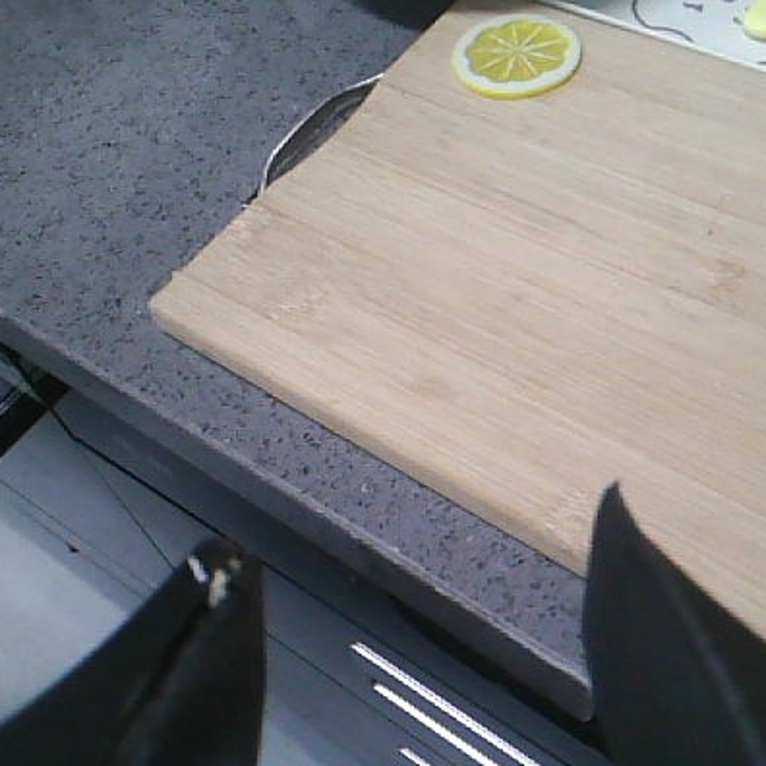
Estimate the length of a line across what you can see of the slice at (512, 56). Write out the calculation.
Real span ≈ 5.7 cm
Opposite edges: (453, 56), (579, 56)
Apparent span = 579 - 453 = 126 px
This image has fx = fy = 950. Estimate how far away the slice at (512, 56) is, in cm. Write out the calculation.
Distance = focal length · real span / apparent span = 950 · 5.7 / 126 = 43.0 cm
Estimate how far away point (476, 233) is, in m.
0.38
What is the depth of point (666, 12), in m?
0.47
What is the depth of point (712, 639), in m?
0.08
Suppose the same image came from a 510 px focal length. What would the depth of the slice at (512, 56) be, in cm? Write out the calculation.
Distance = focal length · real span / apparent span = 510 · 5.7 / 126 = 23.1 cm
